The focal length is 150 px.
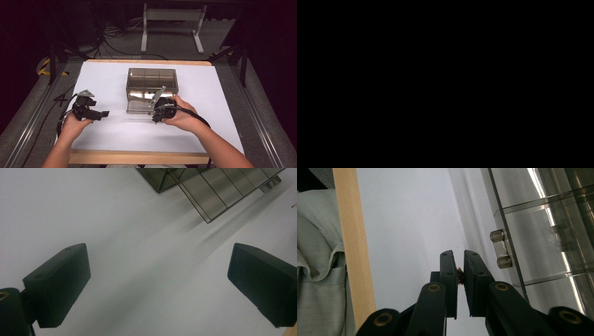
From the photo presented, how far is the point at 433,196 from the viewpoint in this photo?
0.636ft

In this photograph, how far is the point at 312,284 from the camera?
0.217 metres

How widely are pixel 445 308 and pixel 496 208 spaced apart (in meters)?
0.159

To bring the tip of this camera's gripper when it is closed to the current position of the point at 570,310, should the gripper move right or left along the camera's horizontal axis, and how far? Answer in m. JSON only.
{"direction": "right", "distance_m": 0.039}

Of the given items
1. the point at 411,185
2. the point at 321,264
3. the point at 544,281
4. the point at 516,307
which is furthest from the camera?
the point at 321,264

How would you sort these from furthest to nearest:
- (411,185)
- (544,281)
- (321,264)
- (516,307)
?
(321,264) > (411,185) > (544,281) > (516,307)

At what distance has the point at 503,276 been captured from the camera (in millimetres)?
177

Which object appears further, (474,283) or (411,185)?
(411,185)

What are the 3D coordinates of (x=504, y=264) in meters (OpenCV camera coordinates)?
(0.052, 0.010, 0.133)

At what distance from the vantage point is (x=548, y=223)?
181mm

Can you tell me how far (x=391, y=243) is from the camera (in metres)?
0.190

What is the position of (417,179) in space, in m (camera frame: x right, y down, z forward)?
(-0.035, -0.096, 0.198)

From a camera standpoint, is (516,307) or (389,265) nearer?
(516,307)

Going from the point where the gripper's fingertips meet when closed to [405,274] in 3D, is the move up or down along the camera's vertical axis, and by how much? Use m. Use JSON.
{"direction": "down", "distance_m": 0.019}

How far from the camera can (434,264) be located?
0.600ft

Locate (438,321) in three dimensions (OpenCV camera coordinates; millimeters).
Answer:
(-2, 24, 52)

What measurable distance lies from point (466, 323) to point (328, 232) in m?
0.279

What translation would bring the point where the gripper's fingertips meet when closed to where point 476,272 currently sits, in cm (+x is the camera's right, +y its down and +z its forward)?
(0.7, 0.2, -3.4)

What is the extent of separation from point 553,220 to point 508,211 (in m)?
0.055

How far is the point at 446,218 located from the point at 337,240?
206 mm

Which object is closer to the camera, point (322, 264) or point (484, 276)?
point (484, 276)

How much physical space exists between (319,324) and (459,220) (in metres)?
0.241

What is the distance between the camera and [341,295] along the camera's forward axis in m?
0.234

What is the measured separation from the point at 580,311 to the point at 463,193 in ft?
0.625

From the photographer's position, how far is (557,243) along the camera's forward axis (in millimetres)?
177

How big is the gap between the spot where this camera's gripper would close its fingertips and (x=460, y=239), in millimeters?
77

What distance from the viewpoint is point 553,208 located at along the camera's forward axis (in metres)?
0.181
